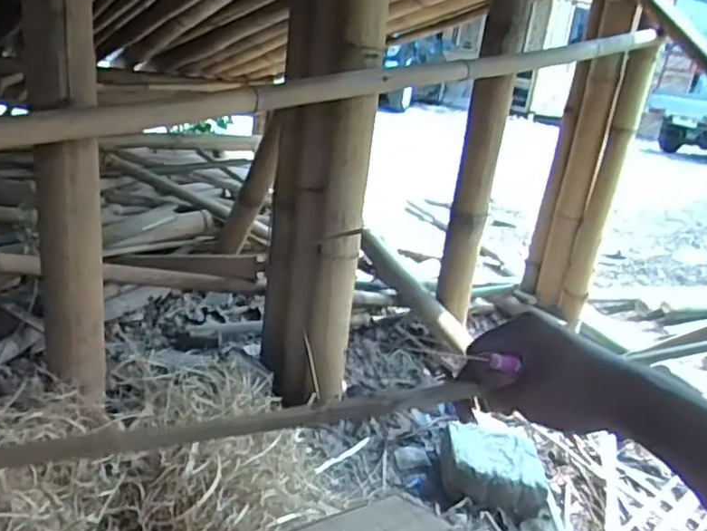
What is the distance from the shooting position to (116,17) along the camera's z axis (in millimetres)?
2062

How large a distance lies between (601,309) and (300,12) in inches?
77.60

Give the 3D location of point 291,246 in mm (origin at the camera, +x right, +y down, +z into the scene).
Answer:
(-143, -44, 1477)

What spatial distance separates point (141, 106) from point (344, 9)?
465mm

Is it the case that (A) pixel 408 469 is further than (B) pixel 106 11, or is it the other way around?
(B) pixel 106 11

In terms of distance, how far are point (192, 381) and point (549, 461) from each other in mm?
841

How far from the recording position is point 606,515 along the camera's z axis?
1.366m

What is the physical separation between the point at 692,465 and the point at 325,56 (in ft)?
3.599

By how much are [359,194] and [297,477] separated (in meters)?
0.569

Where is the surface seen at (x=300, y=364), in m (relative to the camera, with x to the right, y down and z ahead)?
(-0.121, 0.228, 1.490)

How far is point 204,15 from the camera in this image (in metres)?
2.256

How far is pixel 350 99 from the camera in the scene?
125.3 cm

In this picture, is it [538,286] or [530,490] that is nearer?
[530,490]

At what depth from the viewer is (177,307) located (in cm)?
188.9

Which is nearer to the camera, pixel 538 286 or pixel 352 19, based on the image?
pixel 352 19

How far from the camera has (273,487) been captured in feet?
3.483

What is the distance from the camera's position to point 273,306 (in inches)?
61.74

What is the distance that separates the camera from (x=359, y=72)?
1.247 metres

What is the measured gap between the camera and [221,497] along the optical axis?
1.019 meters

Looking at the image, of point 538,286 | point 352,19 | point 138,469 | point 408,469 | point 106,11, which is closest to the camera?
point 138,469

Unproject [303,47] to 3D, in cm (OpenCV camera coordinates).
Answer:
(-10.4, -45.4, 136.1)

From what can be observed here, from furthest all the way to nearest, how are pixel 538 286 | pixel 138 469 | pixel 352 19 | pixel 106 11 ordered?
1. pixel 538 286
2. pixel 106 11
3. pixel 352 19
4. pixel 138 469

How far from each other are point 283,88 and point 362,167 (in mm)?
223
